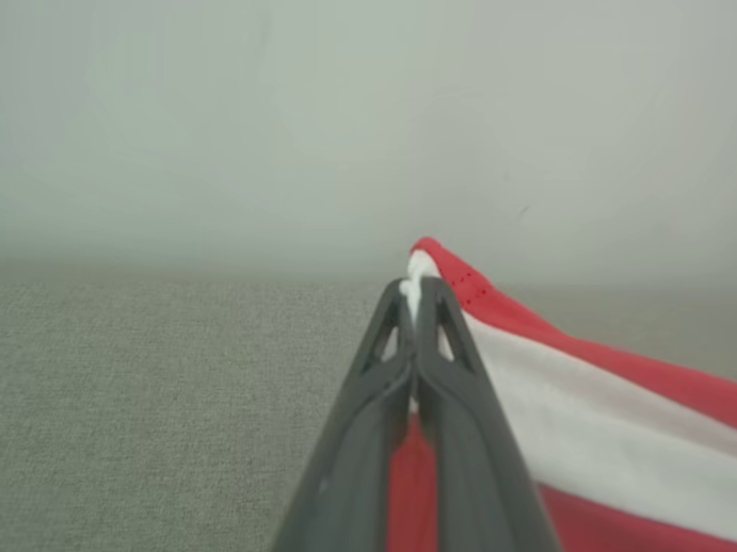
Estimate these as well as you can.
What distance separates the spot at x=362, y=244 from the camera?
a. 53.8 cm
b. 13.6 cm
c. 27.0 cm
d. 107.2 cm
a. 53.8 cm
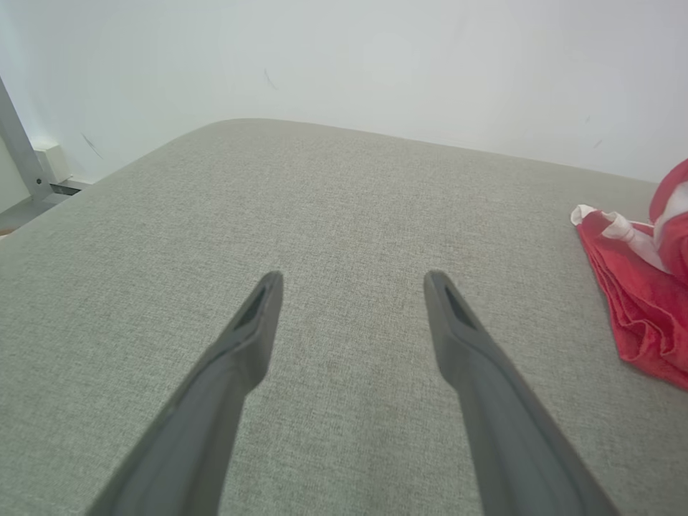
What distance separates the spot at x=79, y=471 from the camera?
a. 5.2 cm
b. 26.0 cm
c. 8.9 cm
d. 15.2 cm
d. 15.2 cm
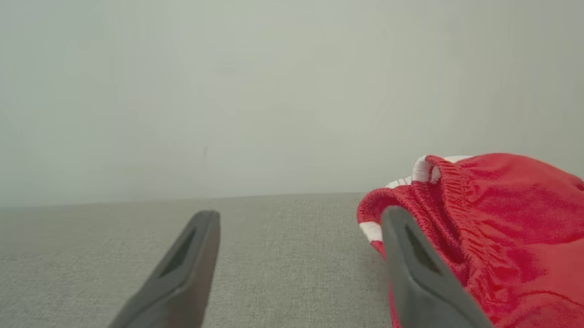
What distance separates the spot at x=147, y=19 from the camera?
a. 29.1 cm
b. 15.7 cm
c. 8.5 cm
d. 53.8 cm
d. 53.8 cm
